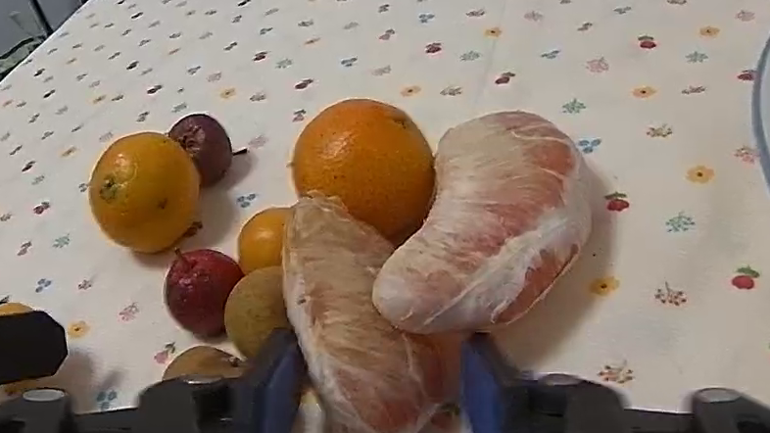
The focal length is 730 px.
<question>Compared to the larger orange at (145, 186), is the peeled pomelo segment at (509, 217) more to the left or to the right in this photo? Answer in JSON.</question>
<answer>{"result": "right"}</answer>
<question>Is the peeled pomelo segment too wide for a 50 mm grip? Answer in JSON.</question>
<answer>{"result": false}</answer>
